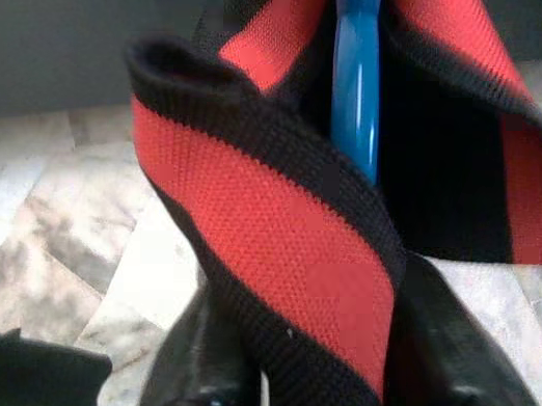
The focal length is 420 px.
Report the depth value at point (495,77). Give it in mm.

Approx. 73 millimeters

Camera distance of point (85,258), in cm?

Approx. 98.3 centimeters

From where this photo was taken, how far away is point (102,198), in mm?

Approx. 1081 millimeters

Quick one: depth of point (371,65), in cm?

Approx. 7.9 centimeters

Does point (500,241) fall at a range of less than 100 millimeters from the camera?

Yep

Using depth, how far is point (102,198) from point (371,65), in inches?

Approx. 43.3 inches

